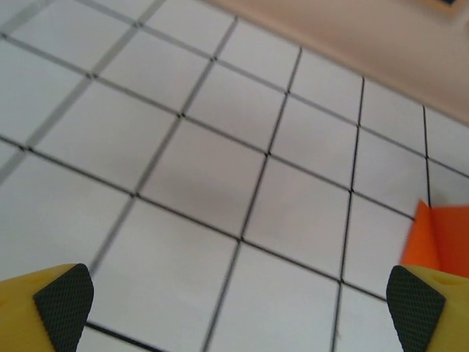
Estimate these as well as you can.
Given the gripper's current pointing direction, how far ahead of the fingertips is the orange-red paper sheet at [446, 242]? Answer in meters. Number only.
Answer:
0.182
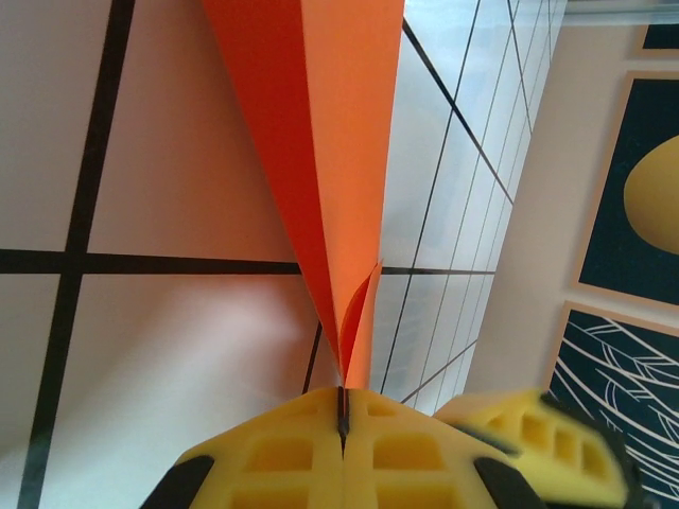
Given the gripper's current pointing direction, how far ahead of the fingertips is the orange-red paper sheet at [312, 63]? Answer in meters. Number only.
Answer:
0.042
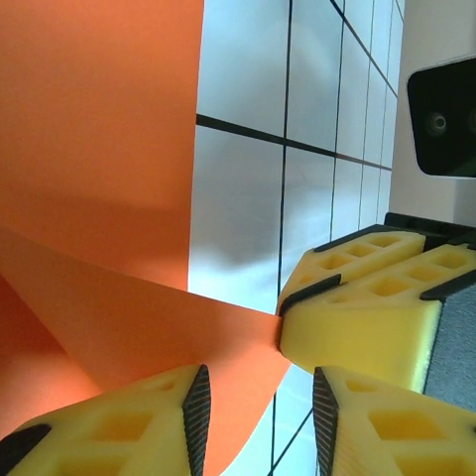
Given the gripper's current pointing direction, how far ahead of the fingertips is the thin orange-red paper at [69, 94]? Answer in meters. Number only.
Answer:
0.032
